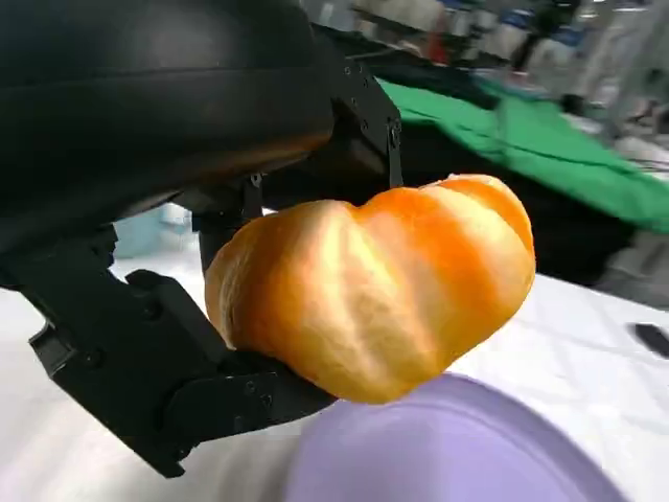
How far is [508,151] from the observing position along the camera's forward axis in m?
0.65

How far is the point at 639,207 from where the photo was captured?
647 mm

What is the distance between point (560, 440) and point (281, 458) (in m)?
0.17

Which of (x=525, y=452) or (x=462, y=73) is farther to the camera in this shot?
(x=462, y=73)

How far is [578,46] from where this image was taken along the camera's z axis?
494.2 cm

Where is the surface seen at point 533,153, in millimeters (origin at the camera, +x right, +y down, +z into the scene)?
(312, -161, 661)

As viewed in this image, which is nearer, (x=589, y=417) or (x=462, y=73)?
(x=589, y=417)

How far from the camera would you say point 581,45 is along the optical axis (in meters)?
4.92

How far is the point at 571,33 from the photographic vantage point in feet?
16.05

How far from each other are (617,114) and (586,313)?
977 mm

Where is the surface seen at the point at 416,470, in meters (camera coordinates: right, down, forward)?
(0.044, 0.124, 0.233)

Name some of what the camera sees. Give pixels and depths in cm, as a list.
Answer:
- green cloth [543, 136]: 77.9 cm

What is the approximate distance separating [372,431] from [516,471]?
0.09 m

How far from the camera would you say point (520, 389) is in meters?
0.33

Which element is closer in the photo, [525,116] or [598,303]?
[598,303]

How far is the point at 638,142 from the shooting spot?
3.898ft

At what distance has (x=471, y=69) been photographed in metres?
1.18

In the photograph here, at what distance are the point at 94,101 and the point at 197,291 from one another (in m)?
0.28
